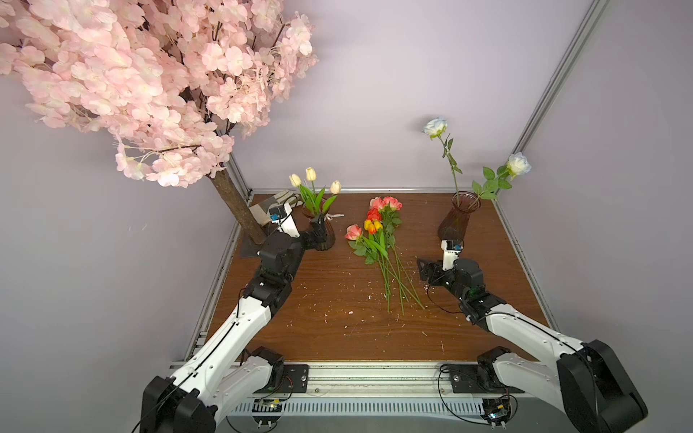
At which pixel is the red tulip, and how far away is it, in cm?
(374, 214), 107.8 cm
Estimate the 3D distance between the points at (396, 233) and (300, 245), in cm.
52.3
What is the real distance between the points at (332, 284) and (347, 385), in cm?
31.5
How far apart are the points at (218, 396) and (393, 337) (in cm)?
50.5
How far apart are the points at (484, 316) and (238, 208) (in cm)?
78.7
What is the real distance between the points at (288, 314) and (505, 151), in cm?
107.3
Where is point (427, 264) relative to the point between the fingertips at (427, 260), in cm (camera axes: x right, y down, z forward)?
-2.8, -0.6, -9.7
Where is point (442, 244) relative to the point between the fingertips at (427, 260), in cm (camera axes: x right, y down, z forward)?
2.4, -6.1, -7.8
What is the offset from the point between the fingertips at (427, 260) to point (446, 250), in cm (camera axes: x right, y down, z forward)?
2.9, -4.6, -9.3
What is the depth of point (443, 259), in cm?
77.6
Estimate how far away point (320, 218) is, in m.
0.726
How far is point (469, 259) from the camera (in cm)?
68.8
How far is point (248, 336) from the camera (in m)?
0.502
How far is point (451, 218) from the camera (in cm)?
96.2
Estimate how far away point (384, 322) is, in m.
0.856
